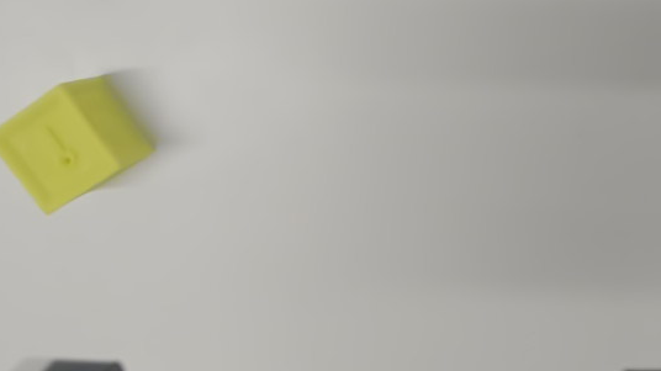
[INFO] the yellow cube at x=72, y=146 real-world length (centimetres): 7.7
